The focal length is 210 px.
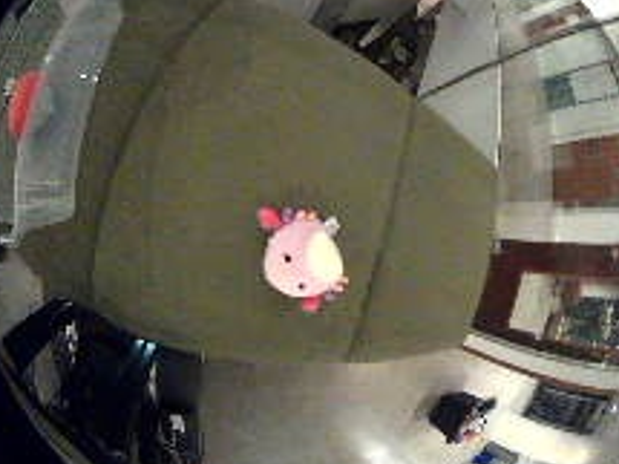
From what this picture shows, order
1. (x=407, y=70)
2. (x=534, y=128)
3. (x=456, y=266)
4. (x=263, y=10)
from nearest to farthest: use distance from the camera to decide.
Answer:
(x=263, y=10)
(x=456, y=266)
(x=534, y=128)
(x=407, y=70)

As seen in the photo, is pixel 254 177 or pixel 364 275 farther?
pixel 364 275

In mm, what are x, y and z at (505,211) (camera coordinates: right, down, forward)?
(1682, -111, 1379)

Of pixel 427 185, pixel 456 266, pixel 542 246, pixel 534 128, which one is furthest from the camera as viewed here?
pixel 534 128

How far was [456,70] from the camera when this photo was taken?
2.231 metres

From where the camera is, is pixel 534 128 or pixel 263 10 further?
pixel 534 128

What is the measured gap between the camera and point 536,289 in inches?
40.09

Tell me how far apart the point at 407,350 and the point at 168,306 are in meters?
0.609

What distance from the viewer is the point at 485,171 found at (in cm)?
62.0

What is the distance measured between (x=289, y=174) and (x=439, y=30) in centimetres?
553.8

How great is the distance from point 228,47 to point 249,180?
0.909 ft

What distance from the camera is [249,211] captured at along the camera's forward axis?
38.4 centimetres

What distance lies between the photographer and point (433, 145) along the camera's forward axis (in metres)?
0.513

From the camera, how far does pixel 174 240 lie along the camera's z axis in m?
0.349

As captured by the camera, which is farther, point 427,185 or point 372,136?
point 427,185

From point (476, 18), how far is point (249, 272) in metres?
5.122

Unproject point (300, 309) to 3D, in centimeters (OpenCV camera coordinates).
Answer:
(-2.1, 15.9, 43.8)

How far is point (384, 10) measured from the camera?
3.179 meters

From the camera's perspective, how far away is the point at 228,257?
15.05 inches

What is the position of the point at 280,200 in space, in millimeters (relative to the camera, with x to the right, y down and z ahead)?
(-54, -58, 400)

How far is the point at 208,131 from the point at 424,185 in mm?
525

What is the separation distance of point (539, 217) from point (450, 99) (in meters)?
2.169

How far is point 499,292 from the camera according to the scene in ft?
4.217
